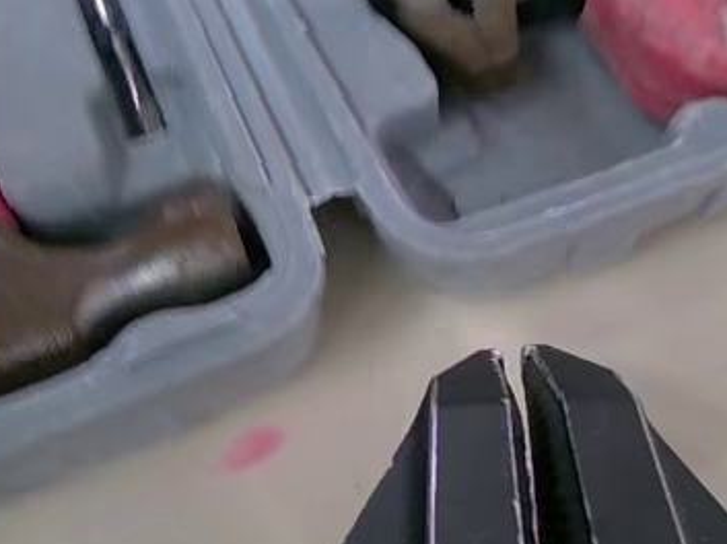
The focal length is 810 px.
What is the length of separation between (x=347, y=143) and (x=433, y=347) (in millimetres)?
35

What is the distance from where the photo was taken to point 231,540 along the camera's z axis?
118mm

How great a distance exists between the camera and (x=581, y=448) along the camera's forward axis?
69 mm

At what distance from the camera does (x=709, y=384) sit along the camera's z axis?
123mm

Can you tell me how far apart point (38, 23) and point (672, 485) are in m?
0.131

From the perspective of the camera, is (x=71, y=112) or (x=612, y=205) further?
(x=71, y=112)

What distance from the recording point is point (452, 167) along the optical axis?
0.440 feet

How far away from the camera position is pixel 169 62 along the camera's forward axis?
14.4 cm

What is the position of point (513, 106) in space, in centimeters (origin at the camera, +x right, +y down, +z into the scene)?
(2.6, -2.8, 13.9)

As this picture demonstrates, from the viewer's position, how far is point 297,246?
0.385ft

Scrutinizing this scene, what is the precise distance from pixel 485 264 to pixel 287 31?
55 millimetres

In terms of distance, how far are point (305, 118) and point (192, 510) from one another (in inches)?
2.48

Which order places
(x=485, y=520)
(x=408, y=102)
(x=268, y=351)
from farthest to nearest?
(x=408, y=102) → (x=268, y=351) → (x=485, y=520)

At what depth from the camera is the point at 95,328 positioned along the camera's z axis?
0.116 m

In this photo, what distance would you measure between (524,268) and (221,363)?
46 mm

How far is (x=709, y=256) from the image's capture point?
133 mm

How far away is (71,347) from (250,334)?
2.5 cm

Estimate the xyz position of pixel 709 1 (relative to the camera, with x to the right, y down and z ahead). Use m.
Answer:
(0.059, -0.046, 0.135)

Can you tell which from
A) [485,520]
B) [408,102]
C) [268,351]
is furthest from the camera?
[408,102]

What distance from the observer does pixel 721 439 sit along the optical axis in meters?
0.118

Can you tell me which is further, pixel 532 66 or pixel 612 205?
pixel 532 66

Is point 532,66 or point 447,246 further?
point 532,66

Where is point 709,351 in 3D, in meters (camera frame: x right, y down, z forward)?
(0.056, 0.013, 0.125)
